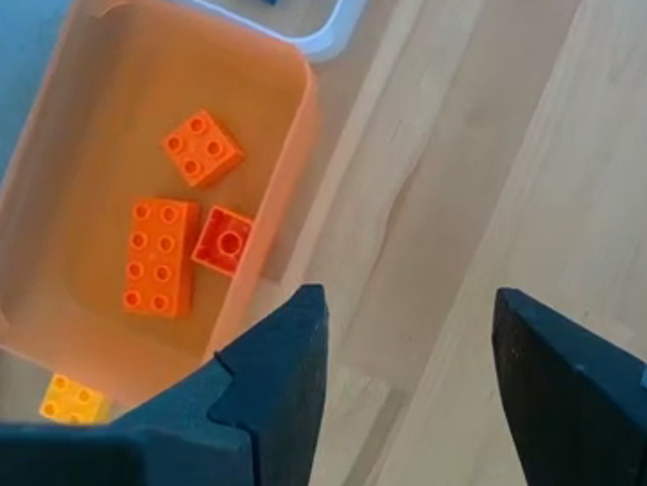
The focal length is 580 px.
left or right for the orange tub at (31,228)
left
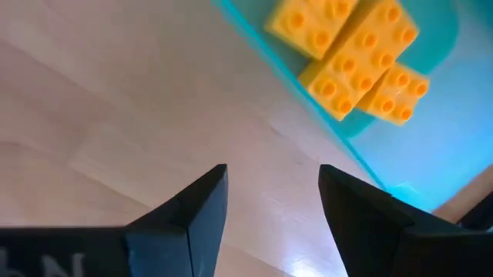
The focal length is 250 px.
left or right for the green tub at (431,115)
right
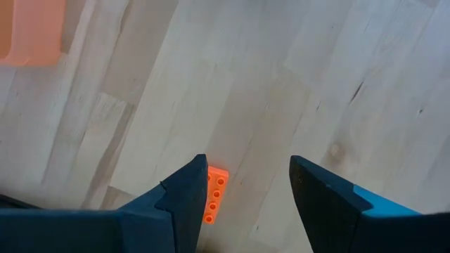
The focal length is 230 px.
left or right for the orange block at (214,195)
left
